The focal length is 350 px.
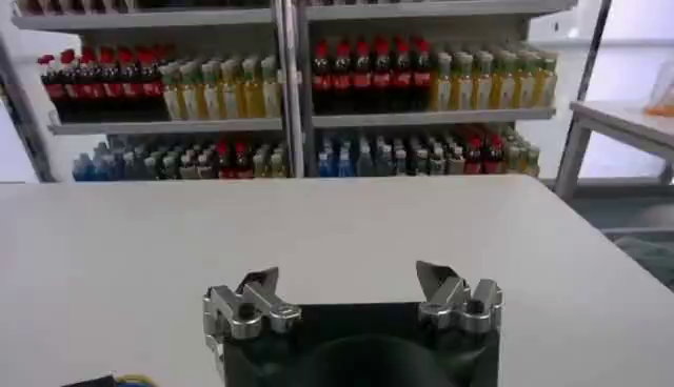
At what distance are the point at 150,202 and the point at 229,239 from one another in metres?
0.20

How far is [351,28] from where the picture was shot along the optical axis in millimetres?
1402

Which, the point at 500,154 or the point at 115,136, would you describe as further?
the point at 115,136

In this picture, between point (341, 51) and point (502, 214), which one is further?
point (341, 51)

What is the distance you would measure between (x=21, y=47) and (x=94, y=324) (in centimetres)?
219.8

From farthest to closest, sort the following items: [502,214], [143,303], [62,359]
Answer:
[502,214] → [143,303] → [62,359]

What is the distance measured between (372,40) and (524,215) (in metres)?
1.12

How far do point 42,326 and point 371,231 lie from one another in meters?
0.36

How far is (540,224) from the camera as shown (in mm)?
468

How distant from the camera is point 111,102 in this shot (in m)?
1.27

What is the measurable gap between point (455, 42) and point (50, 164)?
2.29 meters

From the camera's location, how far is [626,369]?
0.27 m

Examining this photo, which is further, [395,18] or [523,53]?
[395,18]

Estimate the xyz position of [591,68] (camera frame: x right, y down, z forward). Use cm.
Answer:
(80.5, -42.3, 111.0)

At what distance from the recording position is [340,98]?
4.173ft

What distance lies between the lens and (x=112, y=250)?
0.44 metres

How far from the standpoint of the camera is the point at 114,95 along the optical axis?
4.117ft

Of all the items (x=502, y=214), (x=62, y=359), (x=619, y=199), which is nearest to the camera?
(x=62, y=359)

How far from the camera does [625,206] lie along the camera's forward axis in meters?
2.05

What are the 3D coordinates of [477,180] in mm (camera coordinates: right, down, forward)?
(235, -35, 601)

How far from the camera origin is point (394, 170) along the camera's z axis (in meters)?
1.36

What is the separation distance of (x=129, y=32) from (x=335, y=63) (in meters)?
0.92

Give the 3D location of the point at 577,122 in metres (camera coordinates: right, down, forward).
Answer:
(0.764, -0.251, 1.116)
